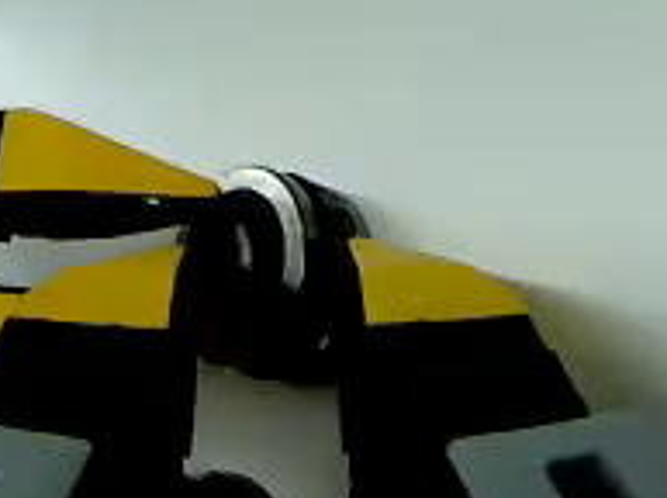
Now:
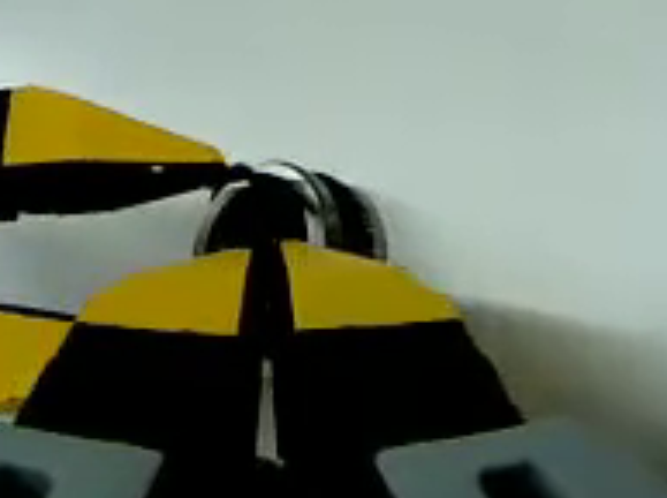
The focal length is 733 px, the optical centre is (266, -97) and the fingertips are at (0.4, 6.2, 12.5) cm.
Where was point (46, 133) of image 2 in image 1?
[38, 159]
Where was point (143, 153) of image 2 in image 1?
[138, 185]
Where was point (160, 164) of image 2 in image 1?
[156, 196]
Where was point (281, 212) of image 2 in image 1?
[256, 224]
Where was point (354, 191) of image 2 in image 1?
[338, 198]
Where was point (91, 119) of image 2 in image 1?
[85, 146]
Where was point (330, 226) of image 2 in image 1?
[308, 234]
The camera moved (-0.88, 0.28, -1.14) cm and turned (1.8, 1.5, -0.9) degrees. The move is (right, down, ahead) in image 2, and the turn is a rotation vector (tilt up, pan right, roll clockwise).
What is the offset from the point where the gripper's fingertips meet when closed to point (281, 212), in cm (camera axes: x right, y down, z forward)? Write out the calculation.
Match in image 1: (256, 224)
Lens distortion: noticeable, but triangulation still works here
Without the rotation = (256, 224) rotated by (-1.8, -1.5, 0.9) degrees = (231, 252)
Disparity in x = 231 − 281 = -50 px
Pixels from centre = 231 − 266 = -35 px
Depth = (focal length × move right − pixels from centre × move ahead) ÷ disparity = (733 × (-0.88) − (-35) × (-1.14)) ÷ (-50) = (-645.04 − 39.9) ÷ (-50) = -684.94 ÷ (-50) = 13.7 cm
Right of the camera ≈ 0.3 cm
Down from the camera ≈ 6.2 cm
From the fingertips = (right, down, depth) − fingertips = (0.3, 6.2, 13.7) − (0.4, 6.2, 12.5) = (-0.1, 0.0, 1.2) cm
If I closed now, would that point be between the fingertips? maybe
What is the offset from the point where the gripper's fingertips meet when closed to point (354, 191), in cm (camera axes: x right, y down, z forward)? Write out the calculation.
Match in image 1: (338, 198)
Lens distortion: noticeable, but triangulation still works here
Without the rotation = (338, 198) rotated by (-1.8, -1.5, 0.9) degrees = (315, 225)
Disparity in x = 315 − 354 = -39 px
Pixels from centre = 315 − 266 = 49 px
Depth = (focal length × move right − pixels from centre × move ahead) ÷ disparity = (733 × (-0.88) − 49 × (-1.14)) ÷ (-39) = (-645.04 − (-55.86)) ÷ (-39) = -589.18 ÷ (-39) = 15.1 cm
Right of the camera ≈ 1.9 cm
Down from the camera ≈ 6.3 cm
From the fingertips = (right, down, depth) − fingertips = (1.9, 6.3, 15.1) − (0.4, 6.2, 12.5) = (1.5, 0.1, 2.6) cm
If I closed now, would that point be between the fingertips? no
